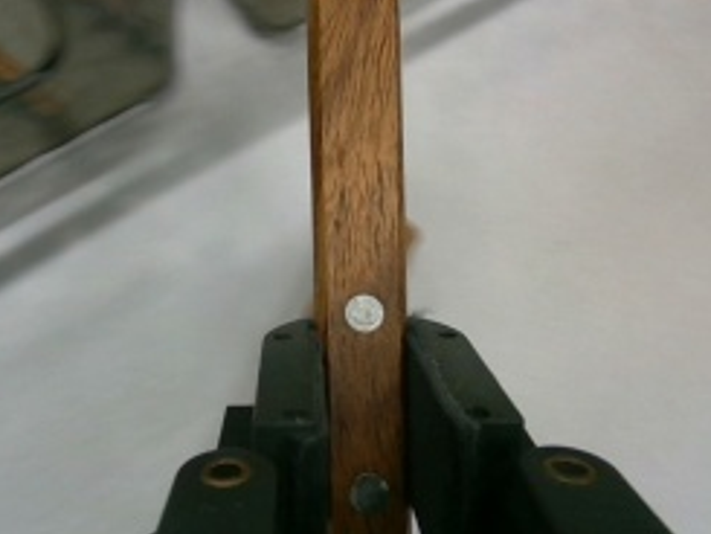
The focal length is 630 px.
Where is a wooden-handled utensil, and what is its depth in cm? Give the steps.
Position in the image: (355, 271)
Edges: (320, 328), (405, 326)
Size in pixels = √((405 − 320)² + (328 − 326)²) = 85 px
True size ≈ 1.1 cm
Depth = focal length × true size ÷ size in pixels = 630 × 1.1 ÷ 85 = 8.2 cm
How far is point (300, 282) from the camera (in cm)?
16.9
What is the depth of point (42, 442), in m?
0.148
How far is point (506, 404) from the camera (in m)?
0.075
